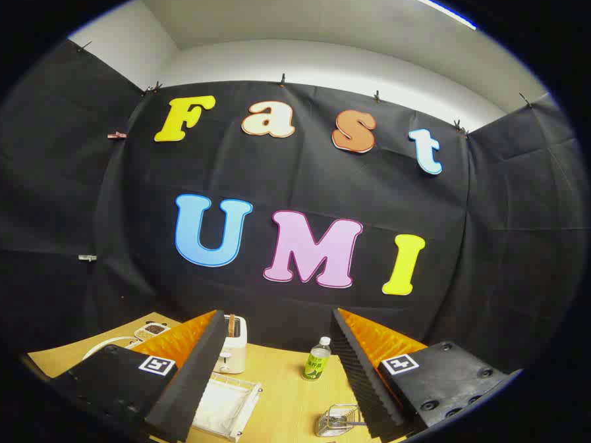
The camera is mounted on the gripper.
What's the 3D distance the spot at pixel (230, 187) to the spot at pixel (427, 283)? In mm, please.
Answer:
957 mm
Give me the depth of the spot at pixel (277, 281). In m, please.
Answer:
0.776 m
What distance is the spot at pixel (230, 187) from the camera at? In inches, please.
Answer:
31.2 in
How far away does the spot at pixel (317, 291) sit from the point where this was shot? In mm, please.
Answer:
778 mm
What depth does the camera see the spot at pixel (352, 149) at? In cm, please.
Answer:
82.2 cm
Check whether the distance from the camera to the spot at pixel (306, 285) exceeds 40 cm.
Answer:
yes
